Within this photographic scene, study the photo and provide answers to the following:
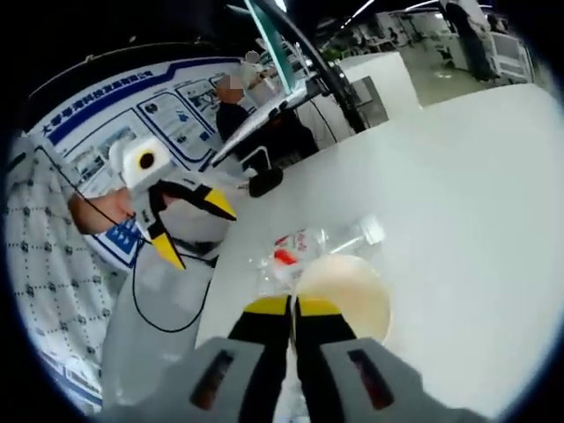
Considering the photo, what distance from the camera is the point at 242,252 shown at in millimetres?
338

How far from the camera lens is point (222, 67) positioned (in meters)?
2.70

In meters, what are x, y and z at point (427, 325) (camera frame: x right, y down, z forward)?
(0.120, 0.097, 0.104)

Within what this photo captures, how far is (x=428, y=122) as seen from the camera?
0.25 meters

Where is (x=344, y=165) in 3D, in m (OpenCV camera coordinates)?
(0.101, -0.091, 0.325)

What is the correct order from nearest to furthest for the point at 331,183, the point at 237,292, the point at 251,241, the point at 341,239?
the point at 341,239 < the point at 237,292 < the point at 331,183 < the point at 251,241

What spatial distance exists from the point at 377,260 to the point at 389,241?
2.6cm

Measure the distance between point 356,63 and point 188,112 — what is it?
200.6 cm

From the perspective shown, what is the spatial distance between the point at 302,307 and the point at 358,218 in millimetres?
170

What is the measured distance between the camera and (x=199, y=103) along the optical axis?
2.01 meters

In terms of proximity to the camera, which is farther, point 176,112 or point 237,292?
point 176,112

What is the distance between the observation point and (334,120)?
1516mm

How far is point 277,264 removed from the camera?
0.19m

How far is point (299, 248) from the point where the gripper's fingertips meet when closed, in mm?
60

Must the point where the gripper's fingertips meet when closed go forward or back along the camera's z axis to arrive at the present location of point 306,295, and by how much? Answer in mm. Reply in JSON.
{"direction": "back", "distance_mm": 25}

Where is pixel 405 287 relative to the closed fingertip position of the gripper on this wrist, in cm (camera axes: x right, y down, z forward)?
(9.9, 1.5, 1.4)

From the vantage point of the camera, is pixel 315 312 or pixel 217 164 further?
pixel 217 164

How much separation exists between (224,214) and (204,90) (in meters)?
2.97

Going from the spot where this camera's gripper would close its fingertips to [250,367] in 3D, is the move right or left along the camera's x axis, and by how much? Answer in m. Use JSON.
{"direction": "left", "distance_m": 0.024}

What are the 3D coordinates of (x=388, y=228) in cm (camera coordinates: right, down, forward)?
(11.5, 1.7, 19.5)

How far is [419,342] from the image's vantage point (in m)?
0.10

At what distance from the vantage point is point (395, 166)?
0.24 m

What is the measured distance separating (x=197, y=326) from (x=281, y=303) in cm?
31.6

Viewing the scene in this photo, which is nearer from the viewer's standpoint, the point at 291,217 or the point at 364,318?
the point at 364,318

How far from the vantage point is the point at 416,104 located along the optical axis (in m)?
1.24

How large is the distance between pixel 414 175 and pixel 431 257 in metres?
0.12

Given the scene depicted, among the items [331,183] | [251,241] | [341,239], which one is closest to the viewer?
[341,239]
